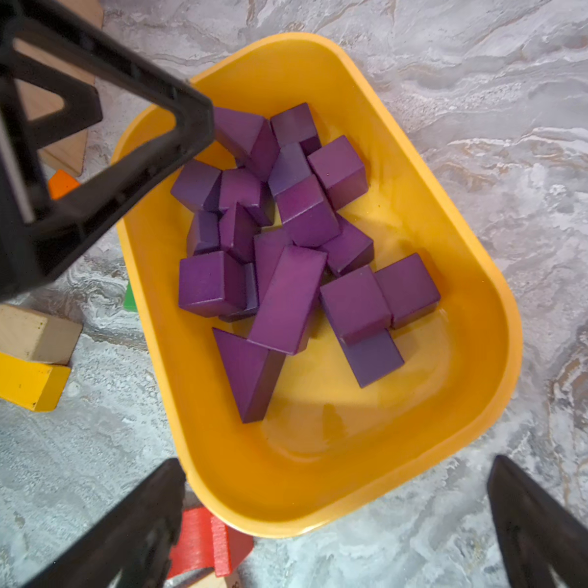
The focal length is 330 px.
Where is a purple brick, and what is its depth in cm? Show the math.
Position in the image: (338, 166)
Edges: (321, 183), (360, 160)
Size in pixels = sqrt((360 - 321)^2 + (183 - 160)^2) = 45 px
Real size ≈ 2.9 cm
Depth = focal length * real size / size in pixels = 330 * 2.9 / 45 = 21.3 cm
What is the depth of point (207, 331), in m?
0.20
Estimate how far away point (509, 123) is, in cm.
23.8
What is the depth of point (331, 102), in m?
0.23
